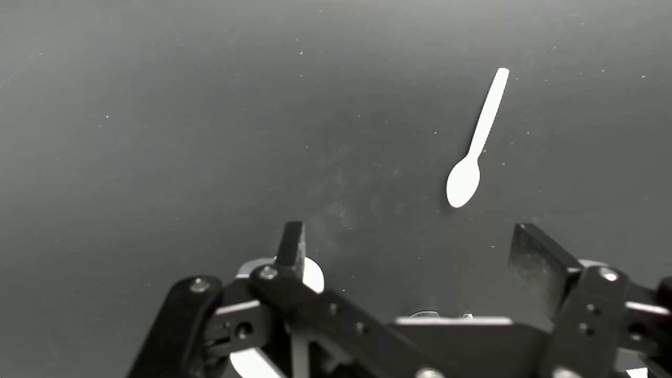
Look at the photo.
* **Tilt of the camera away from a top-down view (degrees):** 22
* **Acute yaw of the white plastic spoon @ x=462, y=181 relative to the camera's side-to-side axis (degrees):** 73
